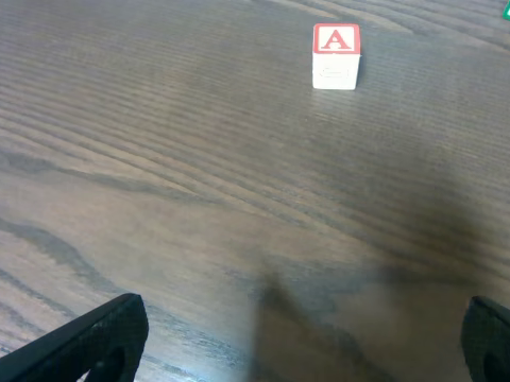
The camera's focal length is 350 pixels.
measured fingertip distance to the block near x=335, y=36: 18.6cm.
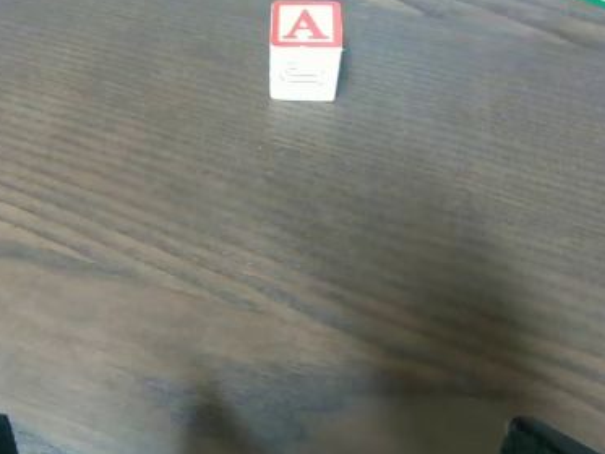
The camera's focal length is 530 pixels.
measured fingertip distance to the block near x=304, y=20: 18.6cm.
